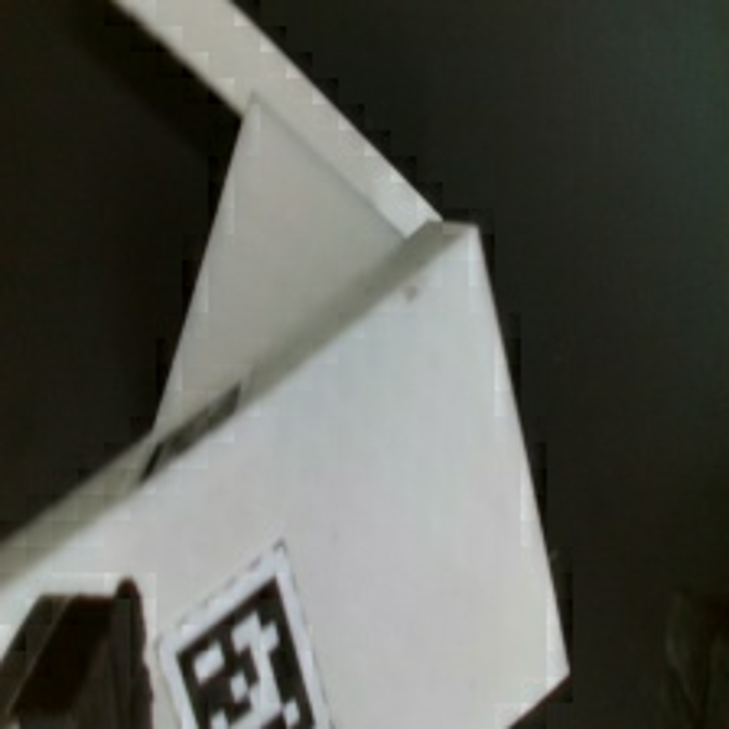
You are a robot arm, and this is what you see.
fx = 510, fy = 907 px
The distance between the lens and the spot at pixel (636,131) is 28.5 centimeters.
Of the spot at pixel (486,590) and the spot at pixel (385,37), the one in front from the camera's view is the spot at pixel (486,590).
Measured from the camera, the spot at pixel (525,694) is 10.8 centimeters away.
